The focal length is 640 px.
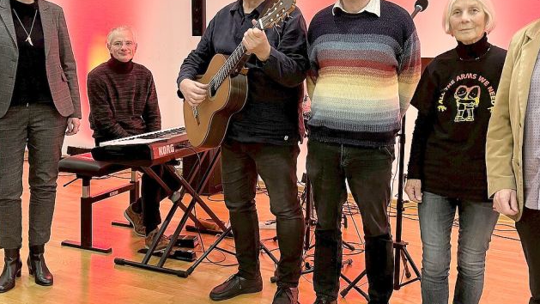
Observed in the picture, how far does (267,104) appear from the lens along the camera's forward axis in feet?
9.11

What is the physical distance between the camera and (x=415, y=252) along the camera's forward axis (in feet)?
12.9

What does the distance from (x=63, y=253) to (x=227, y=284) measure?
1.17 m

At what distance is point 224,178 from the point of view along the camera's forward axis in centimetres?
306

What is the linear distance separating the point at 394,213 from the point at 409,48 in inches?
96.7

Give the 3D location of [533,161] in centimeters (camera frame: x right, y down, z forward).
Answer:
(75, 3, 182)

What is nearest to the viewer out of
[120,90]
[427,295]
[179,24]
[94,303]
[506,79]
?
[506,79]

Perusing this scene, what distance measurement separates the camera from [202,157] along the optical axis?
3.91 meters

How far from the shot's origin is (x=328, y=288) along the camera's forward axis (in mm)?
2784

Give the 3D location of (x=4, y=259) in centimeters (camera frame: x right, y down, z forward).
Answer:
(-141, 57, 345)

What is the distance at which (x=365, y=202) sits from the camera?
8.21 ft

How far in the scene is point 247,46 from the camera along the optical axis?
8.16 feet

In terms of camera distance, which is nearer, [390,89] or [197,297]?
[390,89]

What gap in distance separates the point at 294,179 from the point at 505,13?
2.54 metres

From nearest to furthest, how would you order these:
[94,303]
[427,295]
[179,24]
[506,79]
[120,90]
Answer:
[506,79] < [427,295] < [94,303] < [120,90] < [179,24]

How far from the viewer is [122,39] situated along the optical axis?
3.96m

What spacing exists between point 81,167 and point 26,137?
1.76 feet

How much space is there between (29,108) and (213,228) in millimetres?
1521

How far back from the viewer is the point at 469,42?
2188 mm

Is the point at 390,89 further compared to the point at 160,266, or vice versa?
the point at 160,266

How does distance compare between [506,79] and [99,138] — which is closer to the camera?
[506,79]

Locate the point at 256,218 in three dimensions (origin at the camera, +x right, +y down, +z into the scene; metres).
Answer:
(-0.07, 0.32, 3.14)

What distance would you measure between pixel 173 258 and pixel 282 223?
42.3 inches
